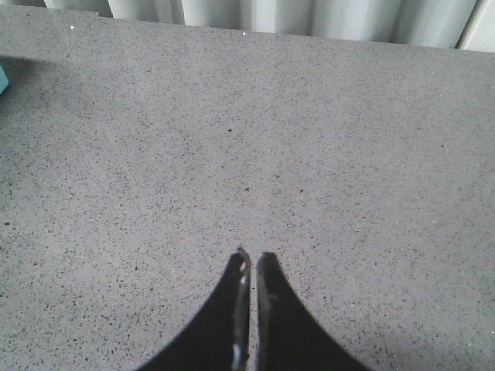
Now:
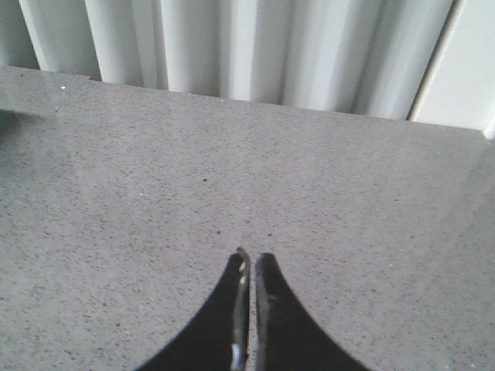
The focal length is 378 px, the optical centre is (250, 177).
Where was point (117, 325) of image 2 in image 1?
[151, 289]
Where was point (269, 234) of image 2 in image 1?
[301, 190]
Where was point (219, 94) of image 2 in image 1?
[240, 26]
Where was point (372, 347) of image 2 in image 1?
[413, 311]
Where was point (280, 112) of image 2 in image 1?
[310, 45]
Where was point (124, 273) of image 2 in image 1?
[153, 235]
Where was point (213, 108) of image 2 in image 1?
[235, 44]
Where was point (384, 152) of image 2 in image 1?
[430, 89]
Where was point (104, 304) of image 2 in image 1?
[136, 268]
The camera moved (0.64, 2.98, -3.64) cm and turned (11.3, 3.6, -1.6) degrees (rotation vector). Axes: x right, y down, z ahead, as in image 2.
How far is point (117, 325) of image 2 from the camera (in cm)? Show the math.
Match in image 1: (151, 289)
Lens distortion: small
Corrected for the turn = (151, 289) rotated by (-11.3, -3.6, 1.6) degrees = (111, 376)
Disparity in y = 376 − 325 = 51 px
Pixels from centre = 376 − 177 = 199 px
Depth = (focal length × move down − pixels from centre × move ahead) ÷ disparity = (378 × 2.98 − 199 × (-3.64)) ÷ 51 = (1126.44 − (-724.36)) ÷ 51 = 1850.8 ÷ 51 = 36.3 cm
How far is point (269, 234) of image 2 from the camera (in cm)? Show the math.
Match in image 1: (301, 190)
Lens distortion: small
Corrected for the turn = (301, 190) rotated by (-11.3, -3.6, 1.6) degrees = (277, 267)
Disparity in y = 267 − 234 = 33 px
Pixels from centre = 267 − 177 = 90 px
Depth = (focal length × move down − pixels from centre × move ahead) ÷ disparity = (378 × 2.98 − 90 × (-3.64)) ÷ 33 = (1126.44 − (-327.6)) ÷ 33 = 1454.04 ÷ 33 = 44.1 cm
